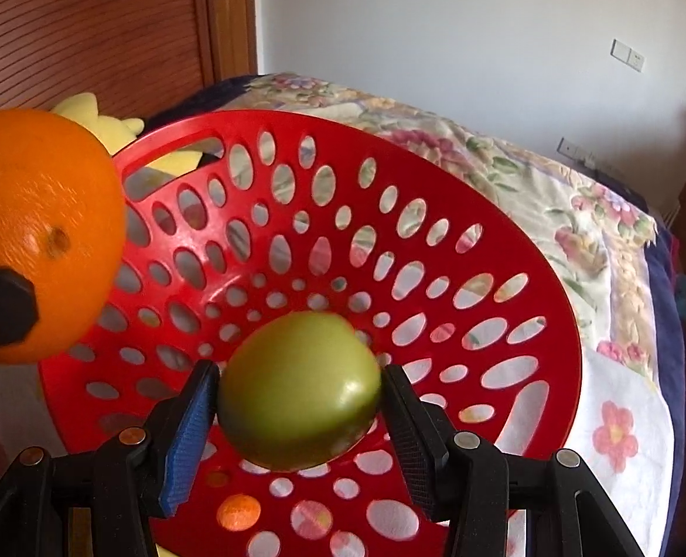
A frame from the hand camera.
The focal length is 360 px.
| measured distance the surface at x=65, y=12 to the surface at x=393, y=10 | 149.1 centimetres |
| farther target (the surface at x=410, y=337, the surface at x=543, y=31) | the surface at x=543, y=31 |
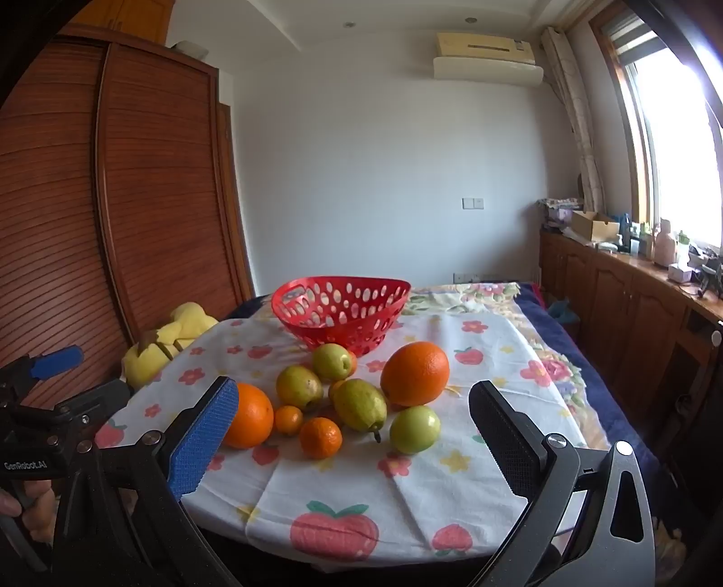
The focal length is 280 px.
| measured distance the surface at x=260, y=293 to the surface at x=195, y=193 | 158.6 centimetres |
| farther target (the surface at x=235, y=115, the surface at x=195, y=193) | the surface at x=235, y=115 |
